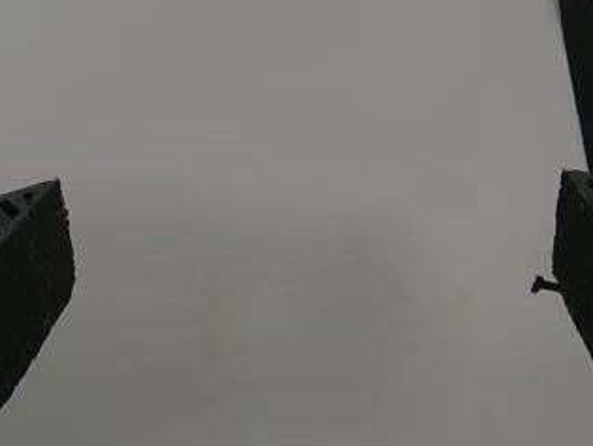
How far from the camera would you say point (149, 179) is?
Approx. 35.1cm
How far from the camera would you say point (377, 15) is?
Approx. 40.7cm
How far from the camera would you say point (300, 219) is?
Approx. 33.1cm
How far from the camera would you say point (548, 113) is?
Approx. 35.5cm
How far from the camera would you say point (170, 254) is?
Approx. 32.5cm
